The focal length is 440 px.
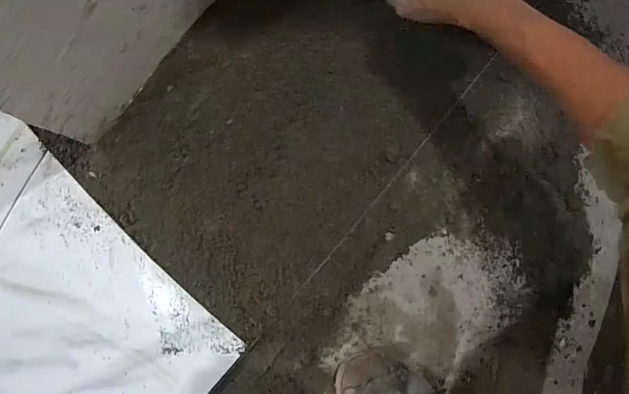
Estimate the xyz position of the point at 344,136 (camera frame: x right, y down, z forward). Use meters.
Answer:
(0.036, -0.074, 0.532)

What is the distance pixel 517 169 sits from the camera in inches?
20.39

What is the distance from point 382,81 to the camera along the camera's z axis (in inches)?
21.14

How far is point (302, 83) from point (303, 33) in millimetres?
73

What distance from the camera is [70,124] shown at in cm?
47.9

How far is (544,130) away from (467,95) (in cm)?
11.5

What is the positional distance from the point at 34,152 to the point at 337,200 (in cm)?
45.2

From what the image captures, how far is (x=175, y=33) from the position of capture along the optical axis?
554 millimetres

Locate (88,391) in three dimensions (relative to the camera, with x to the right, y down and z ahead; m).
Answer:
(-0.324, 0.269, 0.520)

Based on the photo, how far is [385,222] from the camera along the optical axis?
52.2 cm

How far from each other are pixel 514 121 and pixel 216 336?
46.7cm

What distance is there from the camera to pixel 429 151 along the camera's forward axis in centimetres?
52.4

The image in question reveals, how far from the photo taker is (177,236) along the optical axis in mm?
536

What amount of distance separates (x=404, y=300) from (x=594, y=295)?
276mm

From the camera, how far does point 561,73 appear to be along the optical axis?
28.2cm

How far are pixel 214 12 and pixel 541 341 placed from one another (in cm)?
63.1

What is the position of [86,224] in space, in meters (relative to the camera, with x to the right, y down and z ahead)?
(-0.310, 0.032, 0.539)

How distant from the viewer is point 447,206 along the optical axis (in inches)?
20.51
